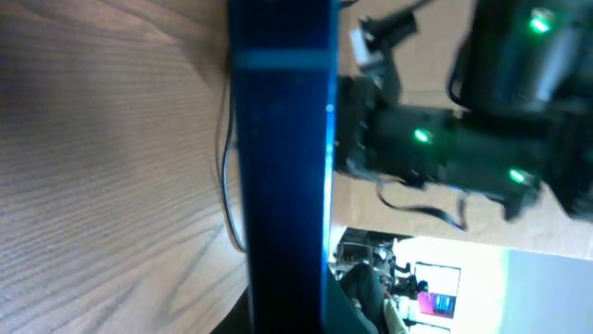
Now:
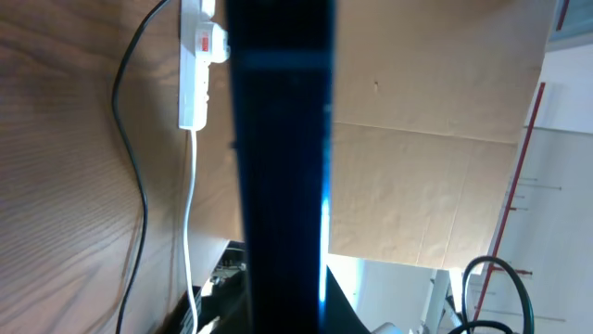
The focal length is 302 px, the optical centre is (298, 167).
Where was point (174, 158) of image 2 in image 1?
hidden
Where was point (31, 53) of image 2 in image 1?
[154, 22]
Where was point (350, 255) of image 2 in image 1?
[489, 243]
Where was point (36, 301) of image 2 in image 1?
[175, 242]
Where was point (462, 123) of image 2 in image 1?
out of view
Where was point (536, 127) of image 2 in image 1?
out of view
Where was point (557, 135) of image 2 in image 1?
out of view
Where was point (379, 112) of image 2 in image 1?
hidden
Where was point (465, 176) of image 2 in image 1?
out of view
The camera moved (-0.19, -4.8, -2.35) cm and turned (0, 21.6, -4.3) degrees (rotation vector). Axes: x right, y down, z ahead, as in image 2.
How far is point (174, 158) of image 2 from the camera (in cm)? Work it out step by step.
In image 1: hidden, so can't triangulate
Estimated depth ≈ 45.3 cm
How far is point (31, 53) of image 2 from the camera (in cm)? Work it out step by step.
In image 1: (154, 22)
Lens distortion: small
With the camera's turn undone = (154, 22) rotated by (0, -21.6, 4.3) degrees = (-9, -42)
Parallax in y = -42 - 53 = -95 px
Pixels from centre = -42 - 167 = -209 px
Depth = (focal length · move down - pixels from centre · move ahead) / parallax = (302 · (-4.8) - (-209) · (-2.35)) / (-95) = (-1449.6 - 491.15) / (-95) = -1940.75 / (-95) = 20.4 cm
